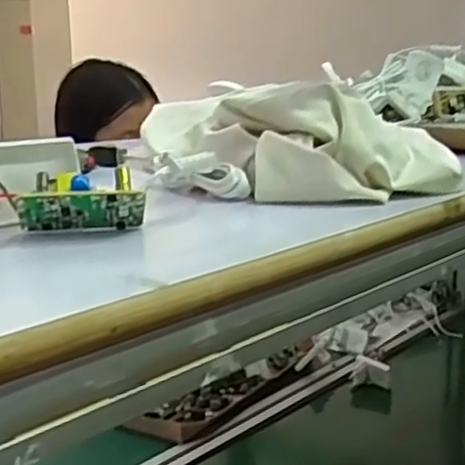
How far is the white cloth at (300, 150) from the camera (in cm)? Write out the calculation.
Endpoints: (146, 146), (446, 146)
Real span ≈ 17.8 cm
Apparent span = 446 - 146 = 300 px
Focal length ≈ 720 px
Distance = focal length * real span / apparent span = 720 * 17.8 / 300 = 42.7 cm
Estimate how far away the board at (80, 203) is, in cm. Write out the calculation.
Endpoints: (16, 207), (146, 195)
Real span ≈ 5.8 cm
Apparent span = sqrt((146 - 16)^2 + (207 - 195)^2) = 131 px
Distance = focal length * real span / apparent span = 720 * 5.8 / 131 = 31.9 cm
